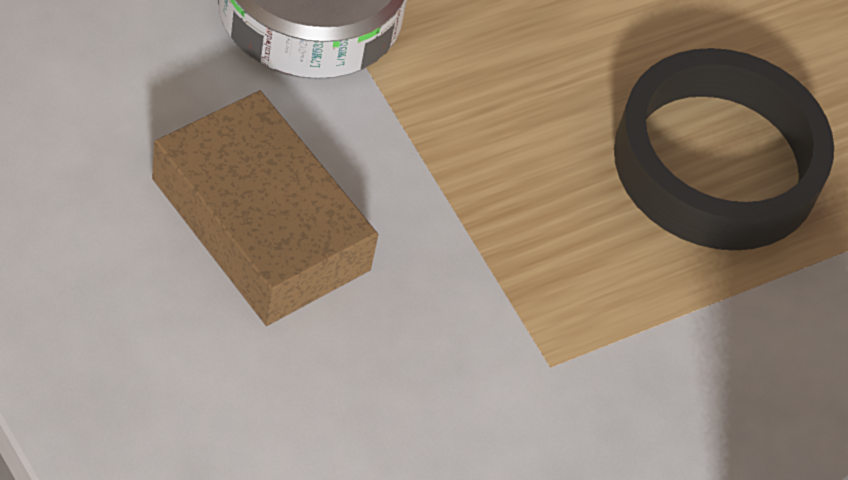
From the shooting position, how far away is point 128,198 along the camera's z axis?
918 mm

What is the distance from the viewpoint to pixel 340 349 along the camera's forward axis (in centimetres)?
89.1

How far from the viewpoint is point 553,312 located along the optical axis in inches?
36.03

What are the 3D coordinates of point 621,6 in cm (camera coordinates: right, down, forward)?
(9.3, -11.0, 101.8)

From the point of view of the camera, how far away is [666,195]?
36.68 inches

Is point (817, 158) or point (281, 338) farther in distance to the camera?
point (817, 158)

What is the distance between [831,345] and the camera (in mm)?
926

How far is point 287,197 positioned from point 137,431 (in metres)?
0.116

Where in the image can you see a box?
(263, 207)

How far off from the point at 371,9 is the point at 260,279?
0.482ft

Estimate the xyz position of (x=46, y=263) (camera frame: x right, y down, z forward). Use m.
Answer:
(-0.157, 0.010, 0.894)

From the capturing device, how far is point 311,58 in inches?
37.44

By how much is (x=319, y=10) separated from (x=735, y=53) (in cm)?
19.1

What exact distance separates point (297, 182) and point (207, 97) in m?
0.080

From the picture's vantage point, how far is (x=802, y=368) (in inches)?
36.12

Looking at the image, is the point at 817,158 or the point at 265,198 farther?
the point at 817,158

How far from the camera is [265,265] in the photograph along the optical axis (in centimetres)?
87.4
